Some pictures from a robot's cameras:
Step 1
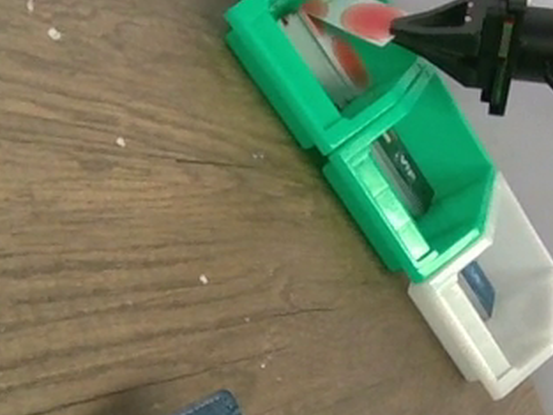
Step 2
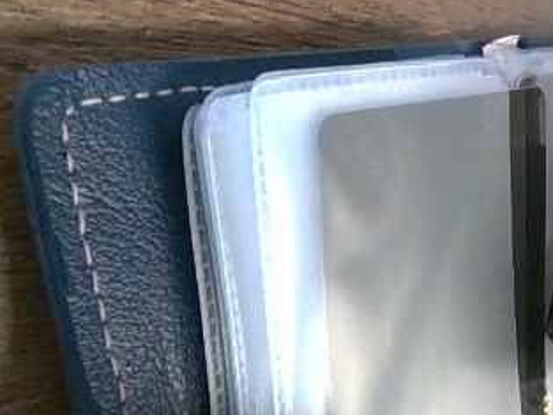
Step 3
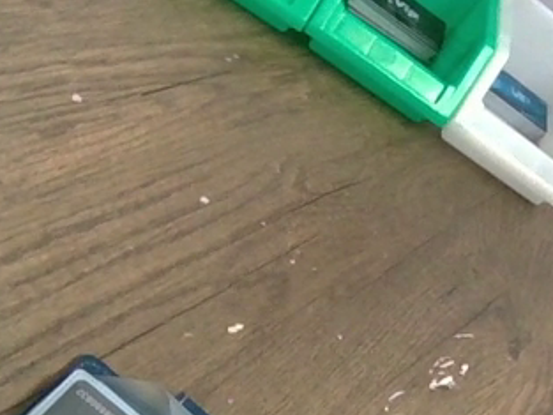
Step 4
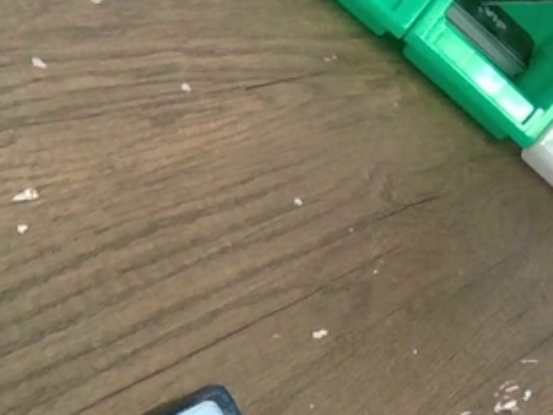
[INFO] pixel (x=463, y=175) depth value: 47.8 cm
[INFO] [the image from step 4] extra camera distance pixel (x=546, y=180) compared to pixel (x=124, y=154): 19.3 cm
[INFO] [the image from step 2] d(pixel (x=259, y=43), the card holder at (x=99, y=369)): 4.7 cm
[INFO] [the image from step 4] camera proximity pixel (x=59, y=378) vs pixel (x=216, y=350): pixel (x=59, y=378)
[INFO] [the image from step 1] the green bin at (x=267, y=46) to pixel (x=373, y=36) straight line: 11.6 cm
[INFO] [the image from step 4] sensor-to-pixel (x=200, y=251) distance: 33.2 cm
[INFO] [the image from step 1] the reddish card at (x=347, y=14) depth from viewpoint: 58.3 cm
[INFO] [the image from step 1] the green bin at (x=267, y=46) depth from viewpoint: 49.5 cm
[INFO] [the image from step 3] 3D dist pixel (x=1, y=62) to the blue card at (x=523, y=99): 43.8 cm
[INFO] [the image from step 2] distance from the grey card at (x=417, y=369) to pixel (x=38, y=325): 5.5 cm
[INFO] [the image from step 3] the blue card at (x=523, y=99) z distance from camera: 61.7 cm
